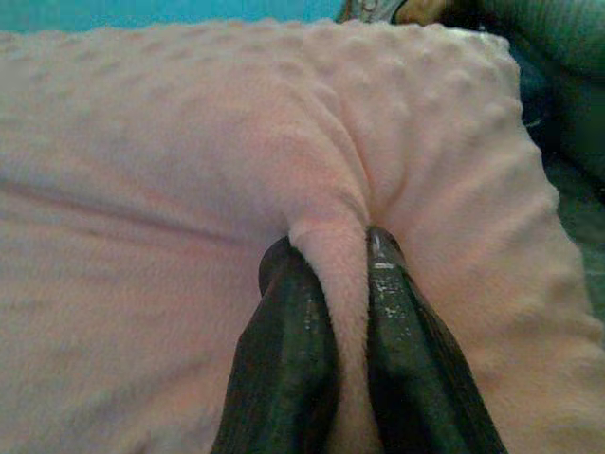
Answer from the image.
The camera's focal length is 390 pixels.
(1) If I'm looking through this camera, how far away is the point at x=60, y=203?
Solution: About 11.5 centimetres.
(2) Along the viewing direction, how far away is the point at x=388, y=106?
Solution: About 13.1 centimetres.
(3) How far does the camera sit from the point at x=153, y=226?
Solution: About 11.0 centimetres.
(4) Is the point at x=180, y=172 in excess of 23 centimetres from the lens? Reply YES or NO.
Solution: NO.
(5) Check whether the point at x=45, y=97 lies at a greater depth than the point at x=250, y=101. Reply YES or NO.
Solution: YES.
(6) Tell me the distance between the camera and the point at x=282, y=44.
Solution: About 14.7 centimetres.
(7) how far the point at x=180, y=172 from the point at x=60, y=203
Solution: About 4.0 centimetres.
